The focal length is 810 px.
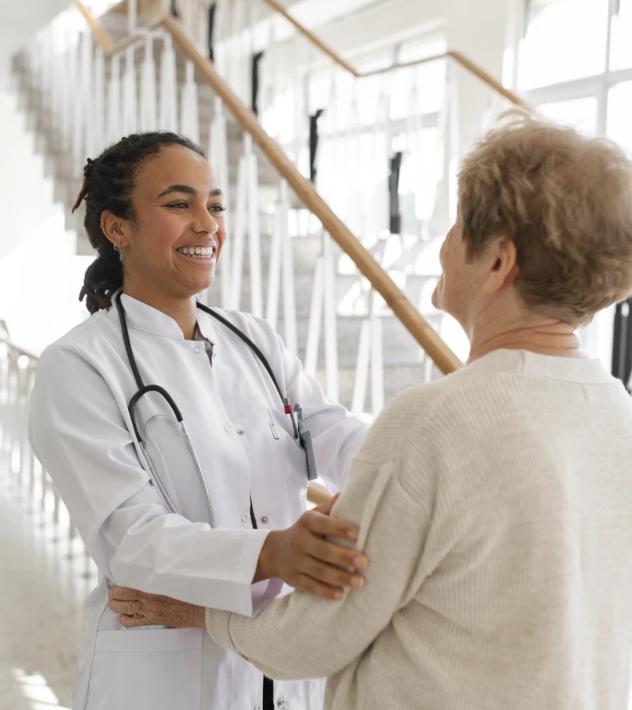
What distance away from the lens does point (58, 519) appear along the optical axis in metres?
4.48

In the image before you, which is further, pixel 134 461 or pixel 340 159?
pixel 340 159

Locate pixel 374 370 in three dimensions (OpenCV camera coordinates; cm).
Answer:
(21, 6, 296)

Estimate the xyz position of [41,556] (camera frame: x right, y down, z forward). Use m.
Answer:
(-1.42, 1.04, 4.19)

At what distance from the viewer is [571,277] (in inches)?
36.6

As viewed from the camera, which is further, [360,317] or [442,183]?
[442,183]

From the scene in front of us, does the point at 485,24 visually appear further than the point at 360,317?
Yes

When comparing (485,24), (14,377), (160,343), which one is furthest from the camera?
(485,24)

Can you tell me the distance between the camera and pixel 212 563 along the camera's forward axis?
114cm

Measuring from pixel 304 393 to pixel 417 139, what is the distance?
3.91 metres

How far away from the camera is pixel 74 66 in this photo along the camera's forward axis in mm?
4897

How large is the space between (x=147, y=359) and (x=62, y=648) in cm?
224

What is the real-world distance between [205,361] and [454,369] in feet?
2.60

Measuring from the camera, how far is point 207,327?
5.15ft

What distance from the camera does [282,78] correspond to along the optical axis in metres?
8.69

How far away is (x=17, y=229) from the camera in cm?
985

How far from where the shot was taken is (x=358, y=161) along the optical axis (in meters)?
5.39

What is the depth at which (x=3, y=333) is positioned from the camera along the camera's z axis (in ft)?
23.4

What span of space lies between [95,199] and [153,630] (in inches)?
31.4

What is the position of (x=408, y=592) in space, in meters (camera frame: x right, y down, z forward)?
(0.11, 0.27, 0.93)

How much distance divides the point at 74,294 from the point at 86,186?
824 centimetres

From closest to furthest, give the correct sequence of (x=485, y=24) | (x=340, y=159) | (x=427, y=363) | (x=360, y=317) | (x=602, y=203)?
(x=602, y=203)
(x=427, y=363)
(x=360, y=317)
(x=485, y=24)
(x=340, y=159)

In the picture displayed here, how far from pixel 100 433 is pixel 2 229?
9.34m
